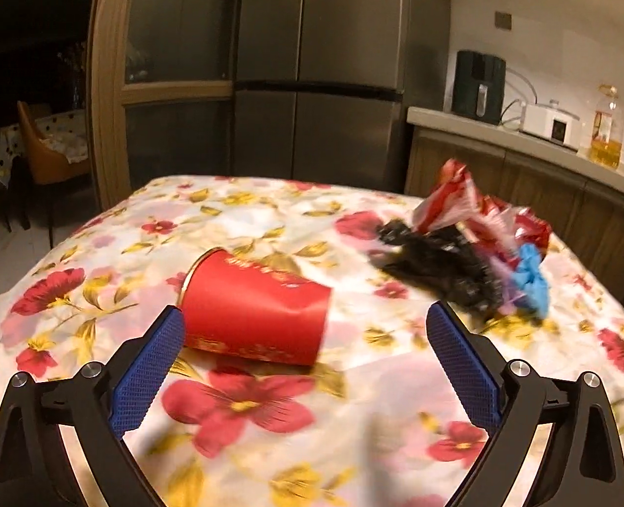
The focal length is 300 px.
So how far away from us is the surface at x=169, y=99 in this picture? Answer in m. 0.924 m.
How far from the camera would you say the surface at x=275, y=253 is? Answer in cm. 29.3 cm.
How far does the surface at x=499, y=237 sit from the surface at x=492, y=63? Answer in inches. 43.1 in.
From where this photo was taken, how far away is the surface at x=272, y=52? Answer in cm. 90.8 cm.
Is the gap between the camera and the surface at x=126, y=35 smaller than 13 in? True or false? False.
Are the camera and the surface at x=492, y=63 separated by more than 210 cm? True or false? False.
